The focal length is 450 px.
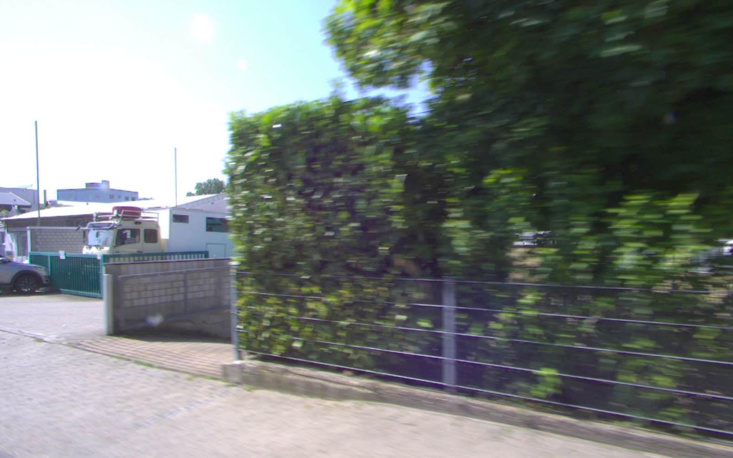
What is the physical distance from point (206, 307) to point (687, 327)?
28.3 ft

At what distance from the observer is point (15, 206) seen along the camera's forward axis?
45.5 metres

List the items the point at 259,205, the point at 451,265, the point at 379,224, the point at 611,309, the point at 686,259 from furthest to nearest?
the point at 259,205 > the point at 379,224 > the point at 451,265 > the point at 611,309 > the point at 686,259

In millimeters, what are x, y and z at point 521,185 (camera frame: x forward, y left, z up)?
(3721, -1283, 348)

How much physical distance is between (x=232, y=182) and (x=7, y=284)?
16.4 m

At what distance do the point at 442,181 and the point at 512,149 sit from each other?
3.33ft

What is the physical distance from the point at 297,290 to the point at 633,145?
3.15 meters

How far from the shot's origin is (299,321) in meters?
4.38

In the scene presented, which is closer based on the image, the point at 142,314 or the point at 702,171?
the point at 702,171

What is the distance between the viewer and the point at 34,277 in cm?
1720

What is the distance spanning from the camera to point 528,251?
3.30 m

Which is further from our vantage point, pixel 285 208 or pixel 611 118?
pixel 285 208

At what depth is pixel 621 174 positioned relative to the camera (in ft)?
11.6

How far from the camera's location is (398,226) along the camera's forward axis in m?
4.28

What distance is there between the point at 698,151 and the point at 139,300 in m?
8.45

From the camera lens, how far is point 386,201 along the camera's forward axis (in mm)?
3653

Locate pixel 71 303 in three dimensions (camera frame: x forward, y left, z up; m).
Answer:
(13.91, 8.92, -2.18)

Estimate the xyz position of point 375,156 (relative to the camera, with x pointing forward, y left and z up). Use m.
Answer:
(3.76, -0.08, 0.58)

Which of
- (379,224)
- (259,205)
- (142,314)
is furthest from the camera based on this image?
(142,314)

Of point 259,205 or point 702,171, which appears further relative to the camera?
point 259,205

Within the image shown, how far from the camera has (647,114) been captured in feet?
9.33

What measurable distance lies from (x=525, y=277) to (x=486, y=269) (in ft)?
1.08

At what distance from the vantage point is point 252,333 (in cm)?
477
